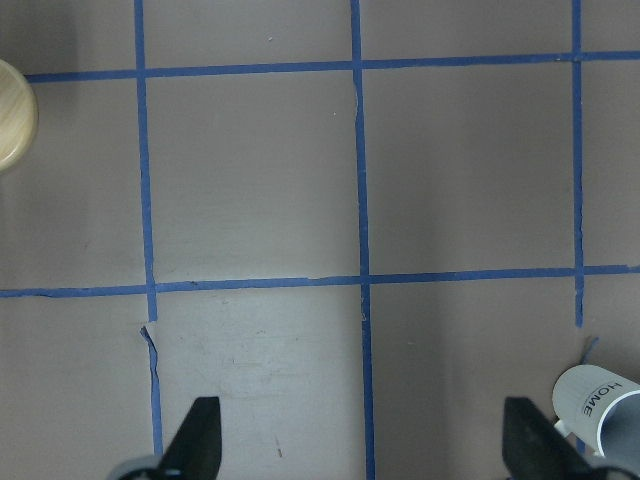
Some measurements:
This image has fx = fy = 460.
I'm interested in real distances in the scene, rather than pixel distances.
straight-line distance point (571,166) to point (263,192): 13.5 inches
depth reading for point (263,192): 20.3 inches
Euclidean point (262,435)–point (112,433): 6.7 inches
